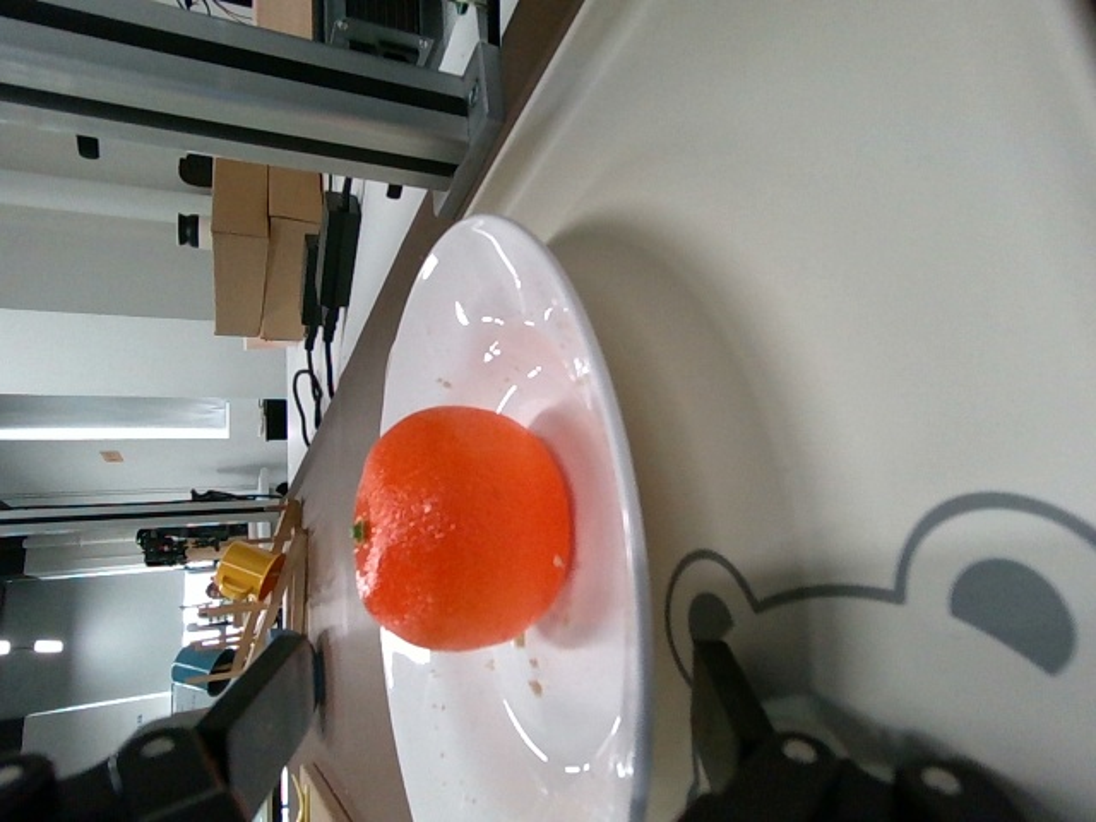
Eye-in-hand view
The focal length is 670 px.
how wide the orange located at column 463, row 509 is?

63 mm

